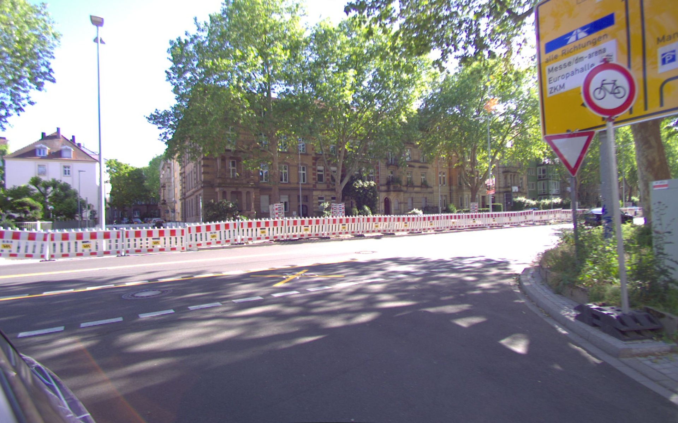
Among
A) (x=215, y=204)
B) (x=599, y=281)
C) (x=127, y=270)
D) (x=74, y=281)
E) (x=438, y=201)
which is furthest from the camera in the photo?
(x=438, y=201)

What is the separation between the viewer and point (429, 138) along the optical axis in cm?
4771

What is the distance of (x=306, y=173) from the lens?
44.2 meters

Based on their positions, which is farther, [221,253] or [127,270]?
[221,253]

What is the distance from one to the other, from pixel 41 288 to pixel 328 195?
1537 inches

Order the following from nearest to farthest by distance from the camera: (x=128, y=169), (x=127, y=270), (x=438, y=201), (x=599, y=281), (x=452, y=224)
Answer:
1. (x=599, y=281)
2. (x=127, y=270)
3. (x=452, y=224)
4. (x=438, y=201)
5. (x=128, y=169)

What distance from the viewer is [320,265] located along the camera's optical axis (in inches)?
384

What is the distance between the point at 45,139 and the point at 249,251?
6892 cm

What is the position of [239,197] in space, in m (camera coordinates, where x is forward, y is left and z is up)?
(38.40, 10.31, 1.32)

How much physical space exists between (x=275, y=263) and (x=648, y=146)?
1045 centimetres

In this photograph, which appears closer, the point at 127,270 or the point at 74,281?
the point at 74,281

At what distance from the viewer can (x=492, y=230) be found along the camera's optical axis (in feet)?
81.8

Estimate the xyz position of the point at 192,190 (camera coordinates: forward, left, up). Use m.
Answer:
(43.72, 17.47, 2.34)

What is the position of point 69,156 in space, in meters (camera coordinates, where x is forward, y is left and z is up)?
(59.04, 44.25, 8.81)

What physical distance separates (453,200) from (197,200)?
40291 millimetres

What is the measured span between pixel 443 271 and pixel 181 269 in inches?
270

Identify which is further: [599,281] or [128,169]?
[128,169]

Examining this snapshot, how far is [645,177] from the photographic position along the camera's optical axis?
359 inches

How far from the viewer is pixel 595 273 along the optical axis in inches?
204

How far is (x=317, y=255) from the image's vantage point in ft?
41.2

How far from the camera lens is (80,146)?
73.1 meters

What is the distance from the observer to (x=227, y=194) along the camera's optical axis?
36193 mm

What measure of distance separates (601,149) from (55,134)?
91628 millimetres
